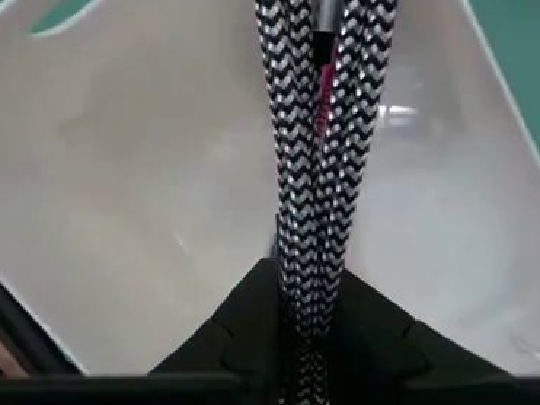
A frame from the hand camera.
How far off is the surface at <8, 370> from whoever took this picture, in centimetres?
about 24.6 centimetres
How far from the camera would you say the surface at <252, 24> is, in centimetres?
about 16.9 centimetres
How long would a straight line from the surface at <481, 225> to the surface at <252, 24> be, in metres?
about 0.120 metres
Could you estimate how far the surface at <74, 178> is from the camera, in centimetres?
about 18.2 centimetres
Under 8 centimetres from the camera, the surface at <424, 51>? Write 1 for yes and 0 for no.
0
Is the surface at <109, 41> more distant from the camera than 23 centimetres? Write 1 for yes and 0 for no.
0
